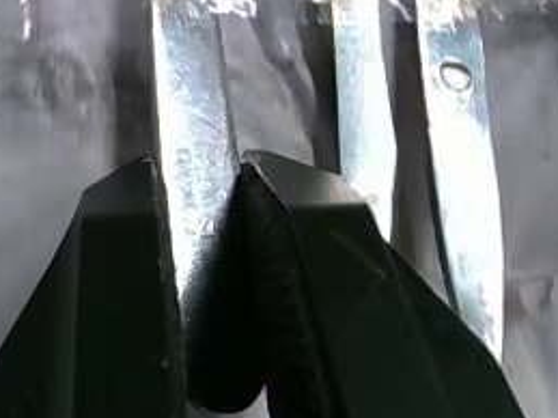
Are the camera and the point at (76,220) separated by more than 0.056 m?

Yep.

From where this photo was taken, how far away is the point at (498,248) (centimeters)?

It's roughly 12.3 cm from the lens.

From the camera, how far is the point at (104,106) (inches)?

4.5 in or so.

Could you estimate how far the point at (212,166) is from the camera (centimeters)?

10.2 cm.

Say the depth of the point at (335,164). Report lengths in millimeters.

About 123 mm.

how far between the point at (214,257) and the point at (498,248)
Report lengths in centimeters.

~4.5 cm

